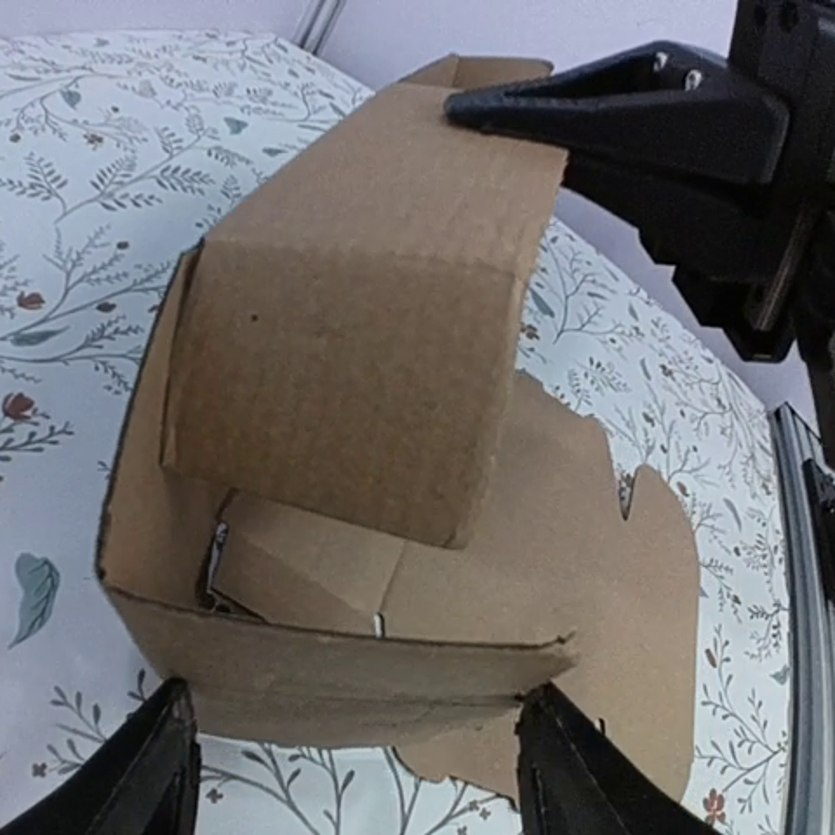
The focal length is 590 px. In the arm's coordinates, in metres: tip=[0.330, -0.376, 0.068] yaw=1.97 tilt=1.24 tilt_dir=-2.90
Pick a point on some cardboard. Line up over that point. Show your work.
Cardboard: pixel (355, 296)
Where the gripper would land: (359, 714)
Offset right in the image ≈ -0.023 m
Offset up in the image ≈ 0.046 m
Image right, in the arm's axes = (cos(yaw), sin(yaw)) = (cos(1.97), sin(1.97)) = (-0.389, 0.921)
Image up, in the arm's axes = (-sin(yaw), cos(yaw)) = (-0.921, -0.389)
Move = offset right × image right + offset up × image up = -0.023 × (-0.389, 0.921) + 0.046 × (-0.921, -0.389) = (-0.033, -0.039) m
Goal = tip + move = (0.330, -0.376) + (-0.033, -0.039) = (0.297, -0.415) m
Length of the move = √((-0.033)² + (-0.039)²) = 0.051 m
Lined up already (within 0.02 m)? 0.051 ≥ 0.02, so no
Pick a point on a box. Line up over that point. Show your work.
Box: pixel (298, 686)
Where the gripper would land: (359, 714)
Offset right in the image ≈ -0.013 m
Offset up in the image ≈ 0.002 m
Image right, in the arm's axes = (cos(yaw), sin(yaw)) = (cos(1.97), sin(1.97)) = (-0.389, 0.921)
Image up, in the arm's axes = (-sin(yaw), cos(yaw)) = (-0.921, -0.389)
Move = offset right × image right + offset up × image up = -0.013 × (-0.389, 0.921) + 0.002 × (-0.921, -0.389) = (0.003, -0.013) m
Goal = tip + move = (0.330, -0.376) + (0.003, -0.013) = (0.333, -0.389) m
Length of the move = √(0.003² + (-0.013)²) = 0.013 m
Lined up already (within 0.02 m)? 0.013 < 0.02, so yes
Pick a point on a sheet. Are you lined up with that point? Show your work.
Sheet: pixel (7, 192)
Where the gripper would land: (359, 714)
Offset right in the image ≈ -0.156 m
Offset up in the image ≈ 0.214 m
Image right, in the arm's axes = (cos(yaw), sin(yaw)) = (cos(1.97), sin(1.97)) = (-0.389, 0.921)
Image up, in the arm's axes = (-sin(yaw), cos(yaw)) = (-0.921, -0.389)
Move = offset right × image right + offset up × image up = -0.156 × (-0.389, 0.921) + 0.214 × (-0.921, -0.389) = (-0.136, -0.227) m
Goal = tip + move = (0.330, -0.376) + (-0.136, -0.227) = (0.194, -0.603) m
Length of the move = √((-0.136)² + (-0.227)²) = 0.265 m
Lined up (within 0.02 m)? 0.265 ≥ 0.02, so no
